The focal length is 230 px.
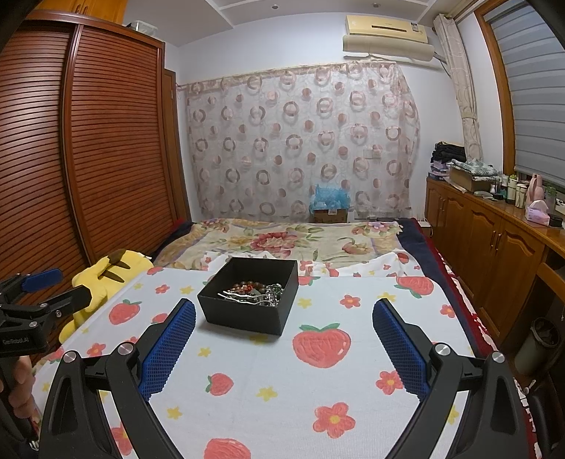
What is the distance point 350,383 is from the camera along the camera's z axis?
0.212 m

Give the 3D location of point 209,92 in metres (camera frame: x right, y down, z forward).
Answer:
(-0.762, -1.441, 1.968)

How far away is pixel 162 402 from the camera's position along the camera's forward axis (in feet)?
0.615

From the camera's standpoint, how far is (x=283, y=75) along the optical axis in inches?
71.32

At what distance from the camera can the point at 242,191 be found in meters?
2.298

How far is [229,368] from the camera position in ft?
0.818

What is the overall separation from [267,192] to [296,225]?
0.871 metres

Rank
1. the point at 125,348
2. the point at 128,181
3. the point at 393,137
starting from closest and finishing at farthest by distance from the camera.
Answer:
the point at 125,348 < the point at 128,181 < the point at 393,137

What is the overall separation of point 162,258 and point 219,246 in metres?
0.343

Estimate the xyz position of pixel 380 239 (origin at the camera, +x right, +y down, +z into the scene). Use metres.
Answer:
(0.565, 0.053, 1.220)

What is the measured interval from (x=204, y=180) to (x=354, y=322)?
2.333 metres

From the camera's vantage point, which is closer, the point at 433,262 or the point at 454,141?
the point at 433,262

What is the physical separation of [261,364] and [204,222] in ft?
4.730

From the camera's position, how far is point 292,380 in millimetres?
227

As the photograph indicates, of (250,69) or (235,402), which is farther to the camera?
(250,69)

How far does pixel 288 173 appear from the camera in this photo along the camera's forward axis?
2.158 metres

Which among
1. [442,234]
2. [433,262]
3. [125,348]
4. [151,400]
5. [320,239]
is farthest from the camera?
[442,234]

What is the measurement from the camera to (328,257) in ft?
3.604

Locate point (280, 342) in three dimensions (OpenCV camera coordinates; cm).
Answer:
(-0.3, 15.7, 28.8)

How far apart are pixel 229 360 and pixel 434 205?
2.171 meters

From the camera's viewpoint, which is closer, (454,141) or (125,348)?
(125,348)

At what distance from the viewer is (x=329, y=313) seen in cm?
33.5

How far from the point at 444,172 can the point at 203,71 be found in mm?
2602
